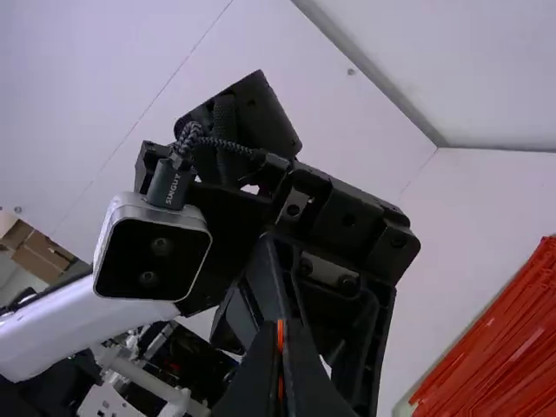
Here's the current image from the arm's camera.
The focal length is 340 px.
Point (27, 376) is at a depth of 28.9 cm.
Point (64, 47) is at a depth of 70.2 cm.
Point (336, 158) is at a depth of 84.4 cm.
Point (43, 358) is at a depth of 28.3 cm.
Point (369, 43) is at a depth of 75.4 cm.
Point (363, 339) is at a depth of 13.0 cm.
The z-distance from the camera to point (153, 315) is 26.5 cm.
